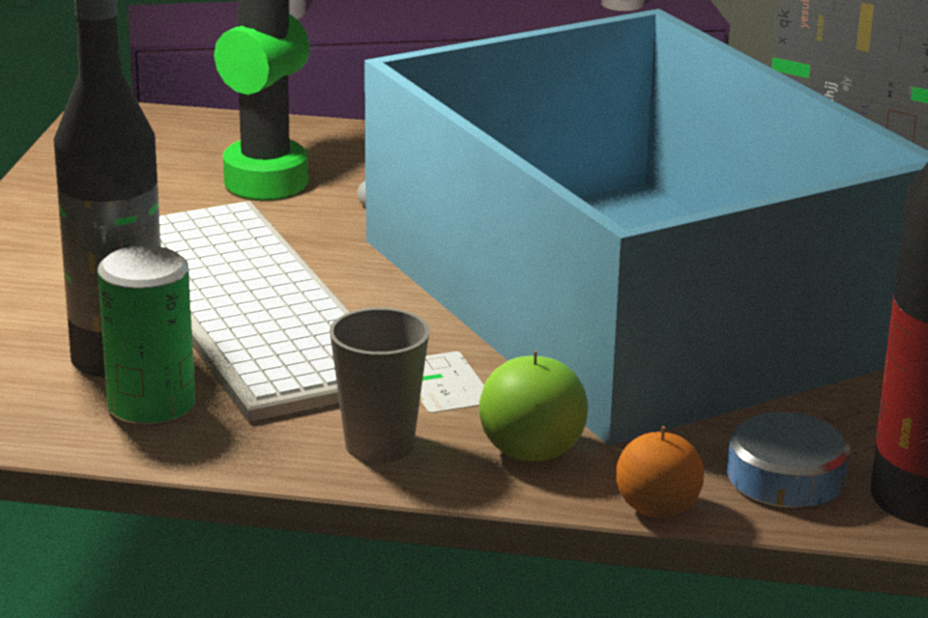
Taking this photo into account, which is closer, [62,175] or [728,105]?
[62,175]

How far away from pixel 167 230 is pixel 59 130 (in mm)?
281

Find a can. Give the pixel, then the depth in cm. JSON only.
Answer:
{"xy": [788, 461], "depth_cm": 147.7}

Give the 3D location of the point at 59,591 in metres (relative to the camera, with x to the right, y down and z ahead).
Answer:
(-0.519, 0.363, 2.704)

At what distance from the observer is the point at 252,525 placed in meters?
1.506

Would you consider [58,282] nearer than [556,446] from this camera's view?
No

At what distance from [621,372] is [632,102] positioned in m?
0.470

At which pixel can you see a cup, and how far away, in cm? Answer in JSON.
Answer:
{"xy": [379, 379], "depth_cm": 149.2}

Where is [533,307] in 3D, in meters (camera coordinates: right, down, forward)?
(0.053, -0.001, 1.619)

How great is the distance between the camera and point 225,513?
4.938 feet

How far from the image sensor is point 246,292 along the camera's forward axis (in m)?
1.742

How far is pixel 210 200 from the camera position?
1.942 metres

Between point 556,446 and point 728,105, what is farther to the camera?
point 728,105

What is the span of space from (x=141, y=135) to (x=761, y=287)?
47.5 centimetres

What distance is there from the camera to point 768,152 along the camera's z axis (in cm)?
180.1

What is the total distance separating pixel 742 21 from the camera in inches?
169.30

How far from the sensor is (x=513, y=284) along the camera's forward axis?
1639mm

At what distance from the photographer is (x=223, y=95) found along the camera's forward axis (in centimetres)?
280.2

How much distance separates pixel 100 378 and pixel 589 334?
38.7cm
